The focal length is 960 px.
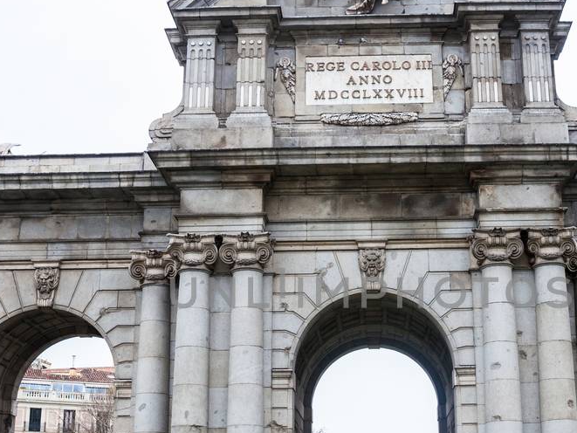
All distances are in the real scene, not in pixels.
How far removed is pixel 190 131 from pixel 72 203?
13.6 feet

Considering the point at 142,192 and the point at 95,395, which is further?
the point at 95,395

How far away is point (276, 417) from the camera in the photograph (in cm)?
2301

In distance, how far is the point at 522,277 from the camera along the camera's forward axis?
908 inches

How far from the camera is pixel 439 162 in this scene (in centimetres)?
2319

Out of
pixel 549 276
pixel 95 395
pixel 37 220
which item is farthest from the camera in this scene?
pixel 95 395

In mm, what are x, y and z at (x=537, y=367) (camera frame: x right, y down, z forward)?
(5933, 3579, 22415)

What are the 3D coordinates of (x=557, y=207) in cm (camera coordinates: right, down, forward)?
(655, -23, 2312)

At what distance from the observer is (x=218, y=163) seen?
23.6 metres

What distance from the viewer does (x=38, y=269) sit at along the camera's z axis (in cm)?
2619

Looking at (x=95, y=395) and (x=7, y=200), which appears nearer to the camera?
(x=7, y=200)

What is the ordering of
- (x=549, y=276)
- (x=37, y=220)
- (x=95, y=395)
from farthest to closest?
(x=95, y=395) → (x=37, y=220) → (x=549, y=276)

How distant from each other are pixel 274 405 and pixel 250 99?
7761mm

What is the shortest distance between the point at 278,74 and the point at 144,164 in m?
4.32

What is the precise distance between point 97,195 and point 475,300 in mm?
10309

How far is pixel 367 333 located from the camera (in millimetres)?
28242

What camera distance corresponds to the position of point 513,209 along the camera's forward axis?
76.1 ft

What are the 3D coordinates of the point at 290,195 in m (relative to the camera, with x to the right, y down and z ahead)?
(0.06, -0.51, 24.45)

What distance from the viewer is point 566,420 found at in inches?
847

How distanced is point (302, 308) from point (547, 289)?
5.98m

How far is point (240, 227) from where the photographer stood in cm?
2372

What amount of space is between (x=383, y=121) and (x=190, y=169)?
499 centimetres
